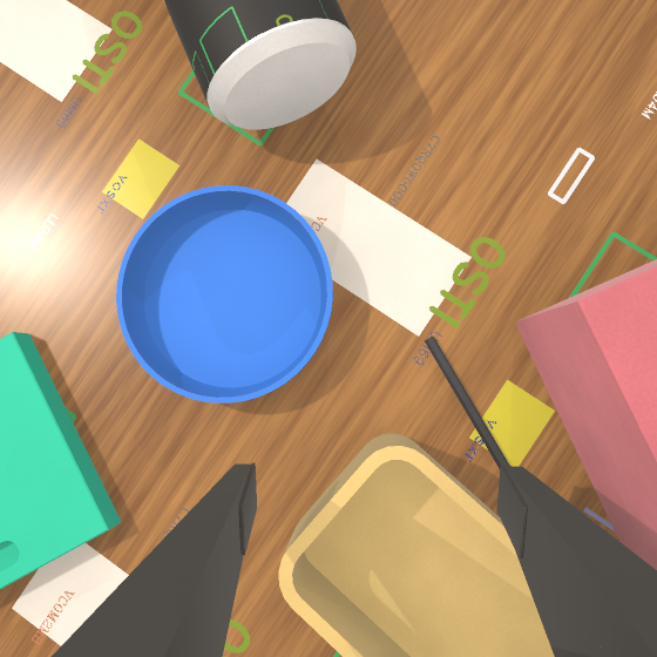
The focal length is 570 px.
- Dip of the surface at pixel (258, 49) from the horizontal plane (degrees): 46
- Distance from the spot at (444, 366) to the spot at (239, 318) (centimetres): 8
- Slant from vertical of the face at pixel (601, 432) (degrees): 0
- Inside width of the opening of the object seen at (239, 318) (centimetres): 7
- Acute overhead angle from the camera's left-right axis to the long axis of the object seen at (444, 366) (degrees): 60
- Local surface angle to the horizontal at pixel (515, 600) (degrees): 0
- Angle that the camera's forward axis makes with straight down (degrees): 6
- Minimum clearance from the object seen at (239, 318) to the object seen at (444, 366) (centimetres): 4
